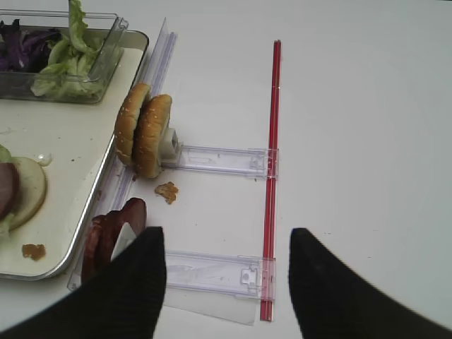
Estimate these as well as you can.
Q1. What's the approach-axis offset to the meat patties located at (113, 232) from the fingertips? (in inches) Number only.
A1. 6.0

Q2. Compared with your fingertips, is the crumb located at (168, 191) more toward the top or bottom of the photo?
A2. top

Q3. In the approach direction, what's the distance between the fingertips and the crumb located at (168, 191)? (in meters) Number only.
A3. 0.241

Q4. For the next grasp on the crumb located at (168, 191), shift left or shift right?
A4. left

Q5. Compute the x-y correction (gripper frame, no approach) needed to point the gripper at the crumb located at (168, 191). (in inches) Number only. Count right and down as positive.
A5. -2.5, 3.9

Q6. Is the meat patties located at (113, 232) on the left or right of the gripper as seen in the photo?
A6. left

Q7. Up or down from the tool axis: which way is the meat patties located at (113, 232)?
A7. down

